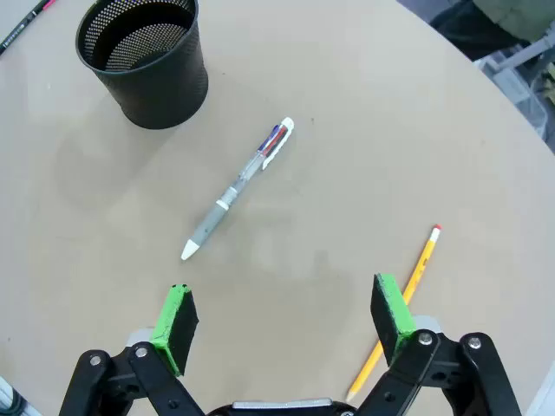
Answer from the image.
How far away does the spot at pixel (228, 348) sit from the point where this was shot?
I'd say 0.236 meters.
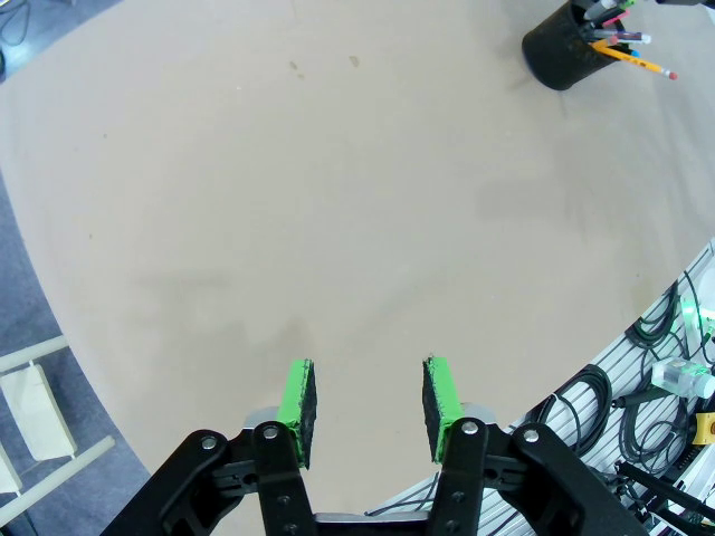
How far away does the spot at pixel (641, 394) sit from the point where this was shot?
I'd say 0.583 meters.
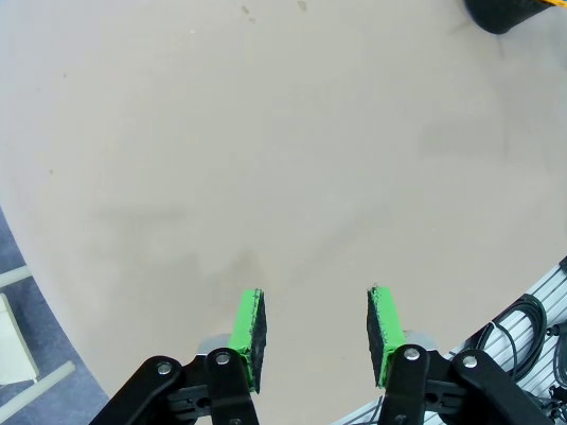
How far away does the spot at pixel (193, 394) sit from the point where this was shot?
I'd say 0.097 meters.
